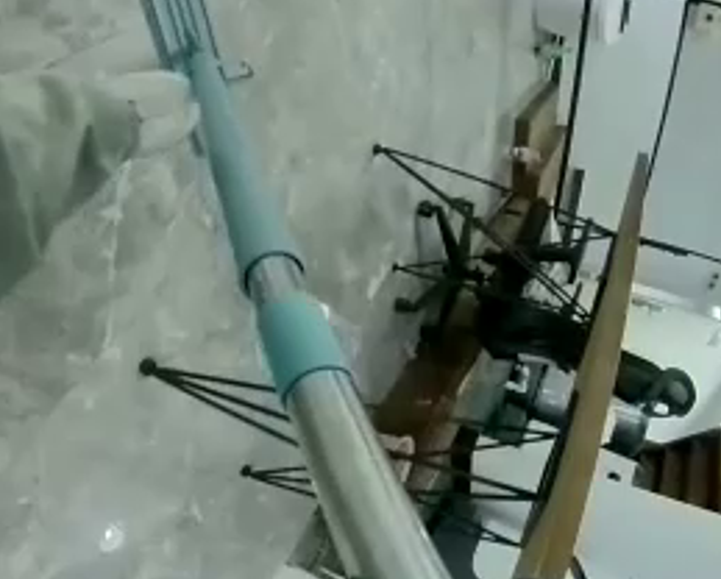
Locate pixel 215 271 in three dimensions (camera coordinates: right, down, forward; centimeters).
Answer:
(-29.4, -4.2, 86.8)

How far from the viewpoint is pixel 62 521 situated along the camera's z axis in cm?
61.2

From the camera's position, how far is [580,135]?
10.497 ft

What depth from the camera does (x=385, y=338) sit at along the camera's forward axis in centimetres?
162.2

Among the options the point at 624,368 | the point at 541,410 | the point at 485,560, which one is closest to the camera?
the point at 624,368

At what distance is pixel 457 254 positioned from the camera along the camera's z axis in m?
1.712

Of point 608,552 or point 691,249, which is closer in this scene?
point 608,552

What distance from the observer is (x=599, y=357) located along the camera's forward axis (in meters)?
0.487

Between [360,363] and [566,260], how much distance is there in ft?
2.640

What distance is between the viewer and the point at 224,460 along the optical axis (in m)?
0.963

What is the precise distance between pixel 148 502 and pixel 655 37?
376.7cm

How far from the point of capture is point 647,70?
2613mm

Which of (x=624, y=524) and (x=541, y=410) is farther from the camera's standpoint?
(x=541, y=410)

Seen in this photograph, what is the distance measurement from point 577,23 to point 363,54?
2.074 meters

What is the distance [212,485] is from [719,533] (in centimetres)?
190.2

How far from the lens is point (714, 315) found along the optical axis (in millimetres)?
3287

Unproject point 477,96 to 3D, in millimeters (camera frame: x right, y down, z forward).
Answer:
(507, -911, 1879)

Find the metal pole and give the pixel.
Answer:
[385,544]
